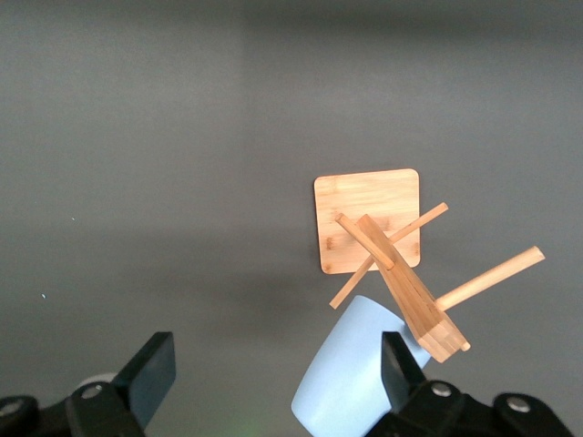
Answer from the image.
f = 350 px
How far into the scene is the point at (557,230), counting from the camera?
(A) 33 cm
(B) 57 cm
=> (B)
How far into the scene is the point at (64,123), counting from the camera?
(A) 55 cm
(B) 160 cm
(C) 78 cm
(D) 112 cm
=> (A)
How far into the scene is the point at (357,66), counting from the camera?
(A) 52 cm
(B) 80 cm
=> (A)
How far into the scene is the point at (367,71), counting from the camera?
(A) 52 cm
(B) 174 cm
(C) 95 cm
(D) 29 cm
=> (A)
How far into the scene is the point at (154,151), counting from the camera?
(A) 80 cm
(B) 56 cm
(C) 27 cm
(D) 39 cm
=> (B)
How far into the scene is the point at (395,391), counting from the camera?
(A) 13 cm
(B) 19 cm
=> (A)
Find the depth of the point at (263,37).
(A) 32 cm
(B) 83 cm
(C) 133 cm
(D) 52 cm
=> (D)
